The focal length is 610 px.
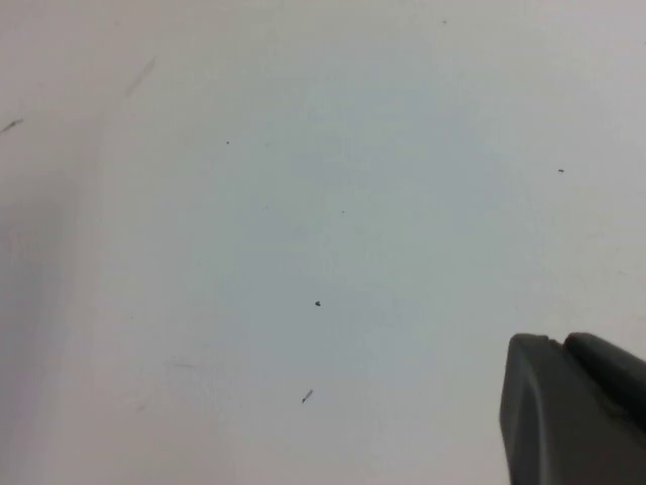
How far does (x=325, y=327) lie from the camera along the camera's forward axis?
0.294 metres

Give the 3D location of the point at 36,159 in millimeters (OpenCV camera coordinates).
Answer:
(-189, -58, 405)

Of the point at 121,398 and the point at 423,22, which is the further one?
the point at 423,22

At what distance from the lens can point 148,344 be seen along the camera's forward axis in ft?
0.996

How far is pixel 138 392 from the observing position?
0.944 ft

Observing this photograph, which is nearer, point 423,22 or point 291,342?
point 291,342

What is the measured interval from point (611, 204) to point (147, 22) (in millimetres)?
360

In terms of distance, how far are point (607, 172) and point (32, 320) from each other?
314 mm

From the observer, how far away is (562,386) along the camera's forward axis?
0.308ft

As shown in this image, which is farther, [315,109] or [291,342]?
[315,109]

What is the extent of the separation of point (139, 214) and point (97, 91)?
0.127m

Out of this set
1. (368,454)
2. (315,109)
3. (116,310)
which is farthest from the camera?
(315,109)

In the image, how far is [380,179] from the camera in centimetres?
35.1

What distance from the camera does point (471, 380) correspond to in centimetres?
26.4

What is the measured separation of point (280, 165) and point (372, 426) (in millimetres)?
173

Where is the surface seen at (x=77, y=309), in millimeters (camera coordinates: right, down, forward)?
(-131, 32, 325)

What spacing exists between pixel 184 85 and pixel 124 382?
222 mm

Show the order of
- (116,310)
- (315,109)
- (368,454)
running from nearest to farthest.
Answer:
1. (368,454)
2. (116,310)
3. (315,109)

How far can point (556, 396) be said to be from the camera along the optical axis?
0.091m

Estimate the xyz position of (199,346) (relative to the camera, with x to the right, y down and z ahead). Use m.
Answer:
(-0.061, 0.047, 0.298)

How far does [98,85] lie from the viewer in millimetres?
437

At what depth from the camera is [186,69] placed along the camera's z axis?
439mm

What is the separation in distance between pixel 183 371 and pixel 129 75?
9.72 inches
